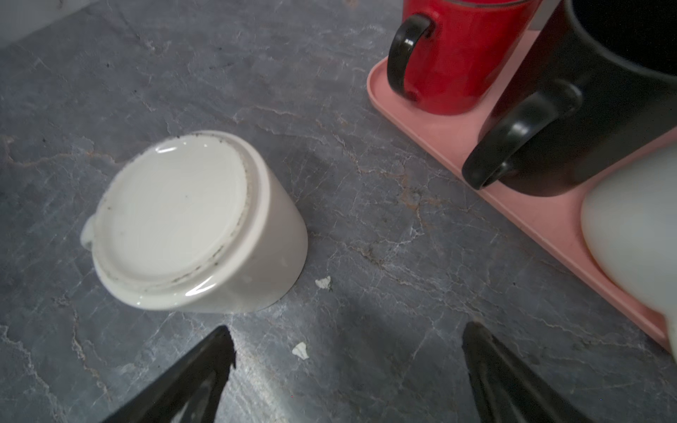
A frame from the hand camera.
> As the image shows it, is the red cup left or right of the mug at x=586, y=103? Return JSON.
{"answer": "left"}
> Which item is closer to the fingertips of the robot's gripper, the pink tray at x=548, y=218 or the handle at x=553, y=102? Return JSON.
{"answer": "handle"}
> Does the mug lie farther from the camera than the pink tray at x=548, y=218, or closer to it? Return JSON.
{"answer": "closer"}
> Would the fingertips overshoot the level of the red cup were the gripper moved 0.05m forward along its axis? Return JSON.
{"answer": false}
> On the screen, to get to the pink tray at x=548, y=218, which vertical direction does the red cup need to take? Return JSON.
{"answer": "down"}
